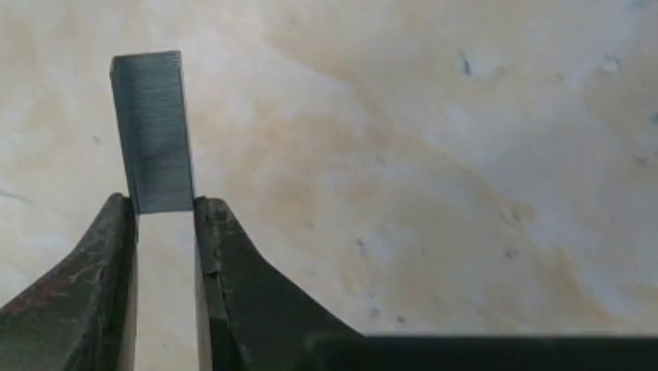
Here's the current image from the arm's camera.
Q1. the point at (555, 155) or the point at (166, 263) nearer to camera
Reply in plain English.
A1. The point at (555, 155).

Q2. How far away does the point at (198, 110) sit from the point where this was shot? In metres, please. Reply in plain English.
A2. I'd say 0.227 m.

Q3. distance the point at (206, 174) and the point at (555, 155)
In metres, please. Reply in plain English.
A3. About 0.101 m apart.

